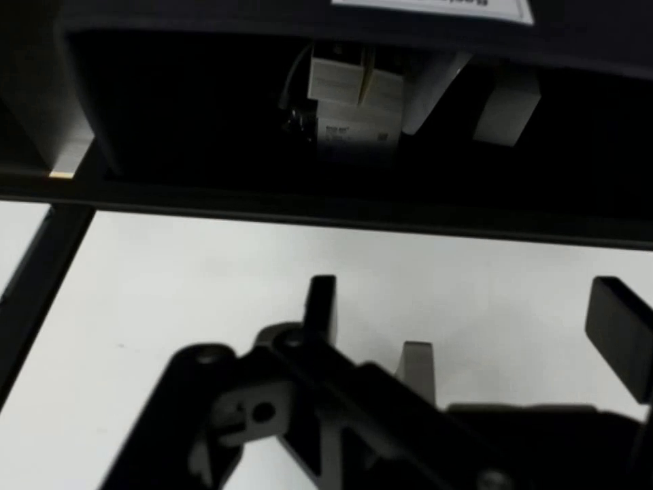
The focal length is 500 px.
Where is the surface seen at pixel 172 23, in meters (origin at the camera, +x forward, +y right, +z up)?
(0.210, -0.062, 0.090)

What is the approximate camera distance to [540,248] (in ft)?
0.82

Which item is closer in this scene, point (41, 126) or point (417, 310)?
point (417, 310)

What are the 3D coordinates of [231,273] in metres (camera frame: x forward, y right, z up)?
(0.243, -0.045, -0.014)

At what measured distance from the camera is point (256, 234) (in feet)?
0.84

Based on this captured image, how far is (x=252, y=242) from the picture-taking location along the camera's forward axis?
0.831 feet

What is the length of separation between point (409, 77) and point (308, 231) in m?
0.26

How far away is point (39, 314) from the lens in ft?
0.76

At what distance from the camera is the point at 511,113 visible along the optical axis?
1.740ft

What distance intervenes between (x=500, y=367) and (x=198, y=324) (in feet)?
0.44

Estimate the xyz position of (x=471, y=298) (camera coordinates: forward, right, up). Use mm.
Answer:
(232, 69, -25)

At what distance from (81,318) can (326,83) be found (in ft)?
1.11

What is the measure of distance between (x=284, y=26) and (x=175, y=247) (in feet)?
0.38

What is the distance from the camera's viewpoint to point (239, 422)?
0.12 meters

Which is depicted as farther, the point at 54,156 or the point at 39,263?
the point at 54,156

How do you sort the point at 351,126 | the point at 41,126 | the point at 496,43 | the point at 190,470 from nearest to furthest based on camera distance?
1. the point at 190,470
2. the point at 496,43
3. the point at 351,126
4. the point at 41,126

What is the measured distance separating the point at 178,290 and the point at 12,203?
10.7 cm

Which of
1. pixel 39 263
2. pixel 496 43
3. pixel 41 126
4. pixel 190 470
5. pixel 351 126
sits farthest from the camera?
pixel 41 126

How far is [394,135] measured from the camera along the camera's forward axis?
51.4 centimetres

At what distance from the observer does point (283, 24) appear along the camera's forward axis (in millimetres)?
206

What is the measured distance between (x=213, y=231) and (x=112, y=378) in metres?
0.08

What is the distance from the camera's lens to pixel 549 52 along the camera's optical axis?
0.670 feet

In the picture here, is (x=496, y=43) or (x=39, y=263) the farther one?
(x=39, y=263)
